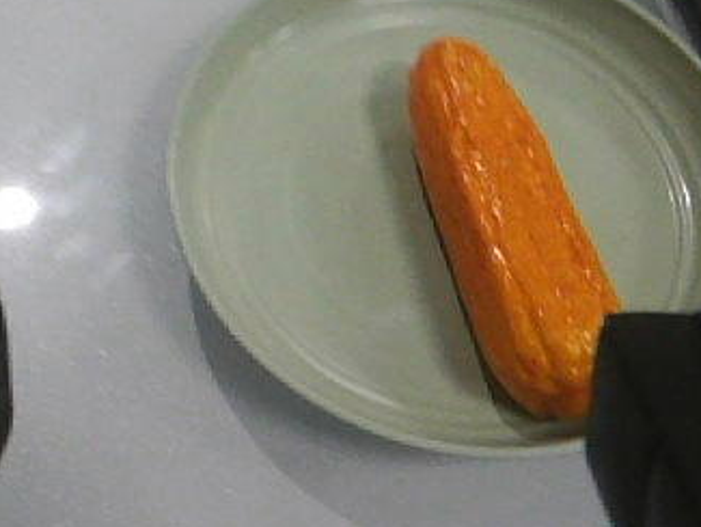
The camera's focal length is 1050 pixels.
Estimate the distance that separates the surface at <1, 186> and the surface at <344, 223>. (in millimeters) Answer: They're about 117 millimeters apart.
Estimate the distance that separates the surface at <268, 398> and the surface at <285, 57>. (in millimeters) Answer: They're about 123 millimeters apart.
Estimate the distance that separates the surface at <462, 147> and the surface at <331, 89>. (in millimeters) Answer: They're about 66 millimeters apart.
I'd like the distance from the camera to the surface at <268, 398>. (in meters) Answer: The depth is 0.334 meters.
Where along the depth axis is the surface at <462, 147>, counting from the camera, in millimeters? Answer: Estimated at 335 millimeters.
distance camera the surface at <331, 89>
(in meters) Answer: Maybe 0.378 meters.
